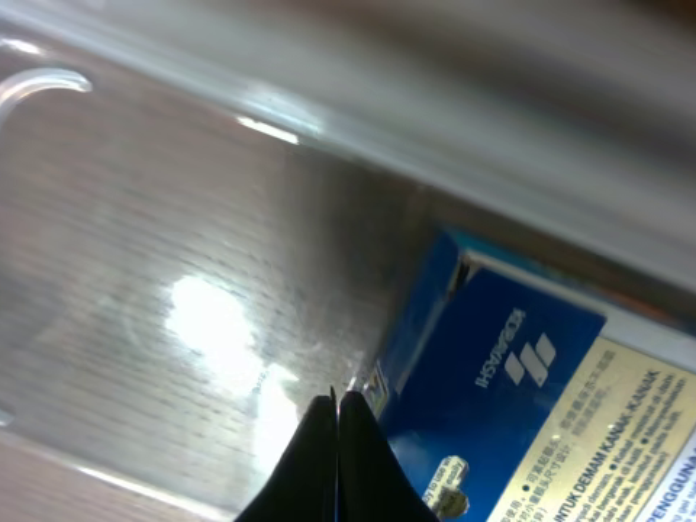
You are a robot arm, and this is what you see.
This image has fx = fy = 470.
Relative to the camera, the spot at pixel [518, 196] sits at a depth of 4.6 inches.
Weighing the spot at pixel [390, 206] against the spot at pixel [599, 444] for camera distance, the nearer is the spot at pixel [599, 444].
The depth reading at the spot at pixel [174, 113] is 4.5 inches.
